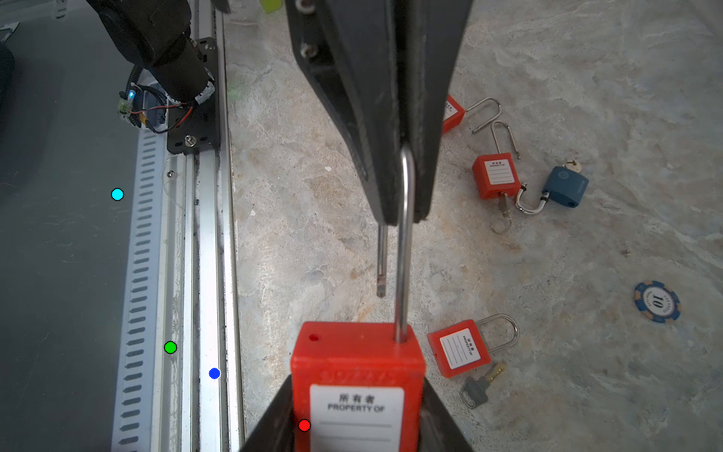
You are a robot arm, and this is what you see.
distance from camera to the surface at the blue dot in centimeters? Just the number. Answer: 26.9
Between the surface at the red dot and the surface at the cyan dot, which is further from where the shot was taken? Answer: surface at the cyan dot
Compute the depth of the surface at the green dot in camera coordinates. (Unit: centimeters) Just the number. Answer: 27.7
